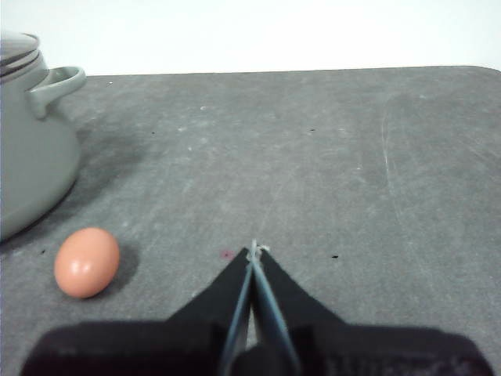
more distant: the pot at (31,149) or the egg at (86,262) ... pot
